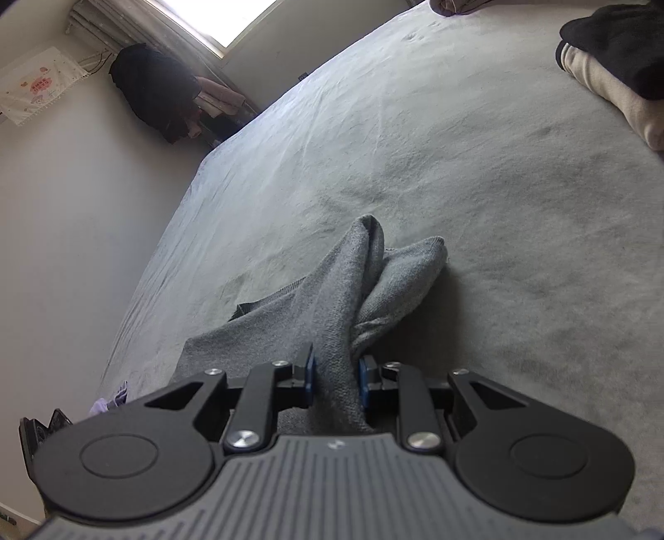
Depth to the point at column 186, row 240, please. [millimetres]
around 855 mm

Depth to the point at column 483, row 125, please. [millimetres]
around 261 mm

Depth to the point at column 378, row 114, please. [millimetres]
around 436 mm

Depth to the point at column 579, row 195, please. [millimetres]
around 160 mm

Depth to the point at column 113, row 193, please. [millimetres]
around 1546 mm

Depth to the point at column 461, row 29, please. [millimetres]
around 429 mm

